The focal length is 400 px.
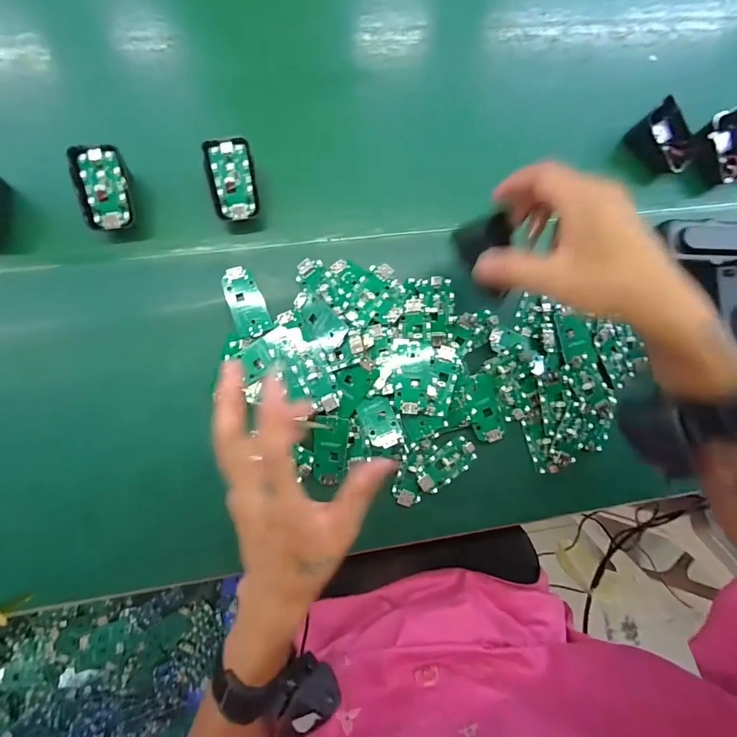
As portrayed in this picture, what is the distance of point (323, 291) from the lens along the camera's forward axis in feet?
1.211

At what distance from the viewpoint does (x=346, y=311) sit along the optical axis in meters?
0.365

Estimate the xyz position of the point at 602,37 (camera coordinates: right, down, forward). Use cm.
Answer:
(26.7, -37.7, 45.6)

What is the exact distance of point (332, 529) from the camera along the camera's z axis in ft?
0.864

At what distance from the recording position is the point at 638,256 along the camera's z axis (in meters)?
0.246

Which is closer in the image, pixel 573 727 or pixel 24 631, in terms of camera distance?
pixel 573 727

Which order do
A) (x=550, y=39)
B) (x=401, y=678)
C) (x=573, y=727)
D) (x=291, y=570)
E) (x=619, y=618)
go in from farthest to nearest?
(x=619, y=618) > (x=550, y=39) > (x=401, y=678) > (x=573, y=727) > (x=291, y=570)

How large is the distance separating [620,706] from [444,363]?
0.961ft

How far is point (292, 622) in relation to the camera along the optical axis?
0.273 m

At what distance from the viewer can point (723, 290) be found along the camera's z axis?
36.7 cm

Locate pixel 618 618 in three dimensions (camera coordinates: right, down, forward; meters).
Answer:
(0.702, 0.700, 1.120)

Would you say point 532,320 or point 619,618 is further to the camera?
point 619,618

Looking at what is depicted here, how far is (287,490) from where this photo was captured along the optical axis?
0.801ft

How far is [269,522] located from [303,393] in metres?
0.129

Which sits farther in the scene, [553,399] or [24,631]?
[24,631]

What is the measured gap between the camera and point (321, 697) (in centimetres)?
28.4

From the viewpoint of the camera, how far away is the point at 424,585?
44.3cm

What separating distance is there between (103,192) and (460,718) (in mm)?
548

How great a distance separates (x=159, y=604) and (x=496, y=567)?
21.60 inches

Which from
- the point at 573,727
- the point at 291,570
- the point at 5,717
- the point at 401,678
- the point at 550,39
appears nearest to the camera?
the point at 291,570

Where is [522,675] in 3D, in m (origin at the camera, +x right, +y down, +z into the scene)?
(0.144, 0.288, 0.375)

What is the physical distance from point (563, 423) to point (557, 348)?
7.4cm

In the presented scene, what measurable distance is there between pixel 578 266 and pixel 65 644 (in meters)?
0.843
